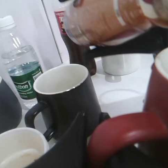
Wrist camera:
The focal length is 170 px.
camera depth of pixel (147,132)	6.9 centimeters
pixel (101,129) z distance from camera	7.5 centimeters
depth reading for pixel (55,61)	45.6 centimeters
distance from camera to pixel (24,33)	38.1 centimeters
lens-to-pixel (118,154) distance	7.0 centimeters
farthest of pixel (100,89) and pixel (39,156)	Pixel (100,89)
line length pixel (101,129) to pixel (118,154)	1.2 centimeters
